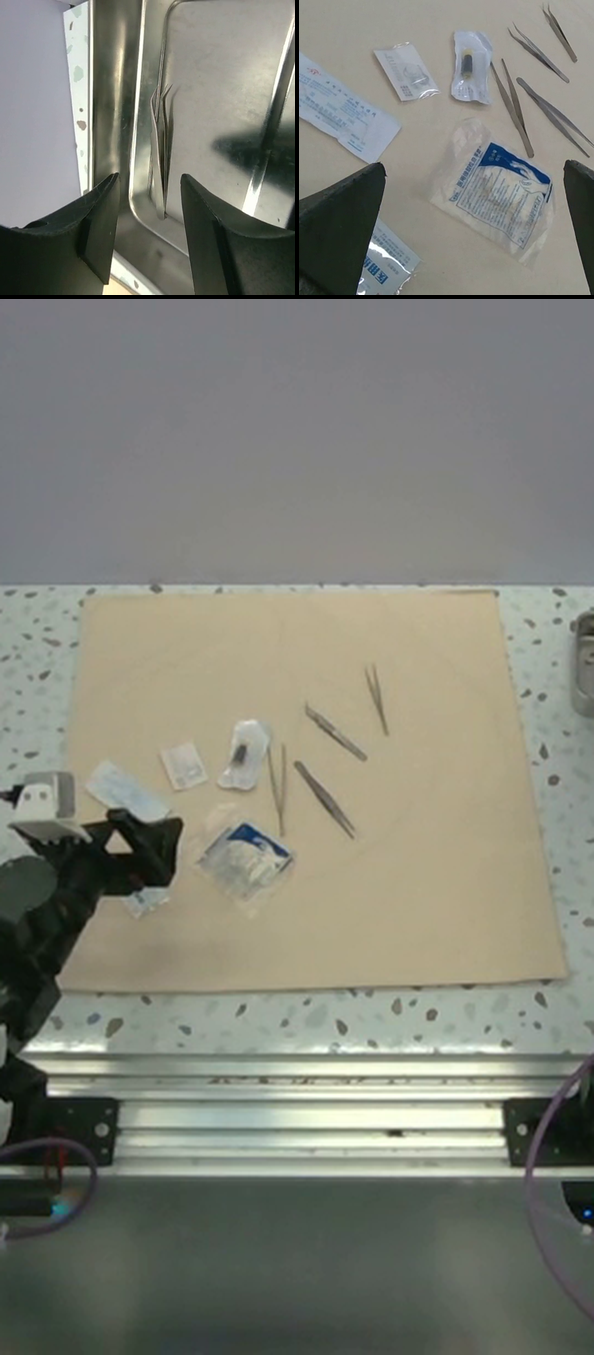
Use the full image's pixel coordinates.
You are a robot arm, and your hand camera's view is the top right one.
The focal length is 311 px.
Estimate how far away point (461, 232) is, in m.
0.269
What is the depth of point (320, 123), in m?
0.258
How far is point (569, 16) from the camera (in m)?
0.546
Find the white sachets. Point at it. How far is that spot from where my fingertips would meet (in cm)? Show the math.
Where the fingertips would meet: at (474, 166), depth ≈ 14.8 cm
White sachets: at (498, 188), depth ≈ 30.1 cm
Ahead = object depth − fingertip depth = 30.1 − 14.8 = 15.3 cm
Right of the fingertips ≈ 1.5 cm
Down from the fingertips ≈ 4.7 cm
Straight-line distance = √(ahead² + right² + down²) = √(15.3² + 1.5² + 4.7²) = 16.1 cm
